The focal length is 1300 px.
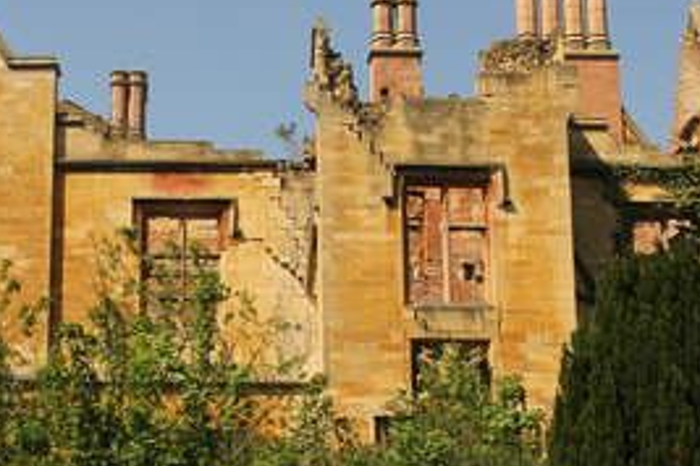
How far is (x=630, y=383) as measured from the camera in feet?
50.2

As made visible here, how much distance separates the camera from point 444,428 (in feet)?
55.5

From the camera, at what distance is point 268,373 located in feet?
68.3

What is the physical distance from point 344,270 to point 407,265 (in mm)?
1155

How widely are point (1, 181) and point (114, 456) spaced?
10.6m

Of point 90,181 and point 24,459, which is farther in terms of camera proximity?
point 90,181

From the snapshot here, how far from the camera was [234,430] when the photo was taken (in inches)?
546

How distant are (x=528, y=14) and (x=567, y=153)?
7.89 m

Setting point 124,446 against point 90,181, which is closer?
point 124,446

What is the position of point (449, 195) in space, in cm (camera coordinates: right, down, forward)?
(165, -62, 2216)

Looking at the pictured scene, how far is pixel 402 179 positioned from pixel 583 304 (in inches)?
162

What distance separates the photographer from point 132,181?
22853mm

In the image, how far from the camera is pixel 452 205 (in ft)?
72.5

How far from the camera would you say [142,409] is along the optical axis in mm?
12748

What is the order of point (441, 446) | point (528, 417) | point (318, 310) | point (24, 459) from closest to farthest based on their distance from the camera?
point (24, 459) < point (441, 446) < point (528, 417) < point (318, 310)

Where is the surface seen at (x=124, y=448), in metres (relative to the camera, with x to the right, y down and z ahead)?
(-2.22, 2.13, 12.57)

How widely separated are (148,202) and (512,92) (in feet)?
21.5

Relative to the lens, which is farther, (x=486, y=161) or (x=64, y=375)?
(x=486, y=161)

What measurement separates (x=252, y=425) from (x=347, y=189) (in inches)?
311

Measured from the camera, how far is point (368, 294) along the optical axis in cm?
2114

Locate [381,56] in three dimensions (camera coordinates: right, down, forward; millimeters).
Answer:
(671, -3917, 29524)

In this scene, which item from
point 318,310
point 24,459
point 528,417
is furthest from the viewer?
point 318,310

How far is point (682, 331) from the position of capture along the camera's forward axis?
15.4m
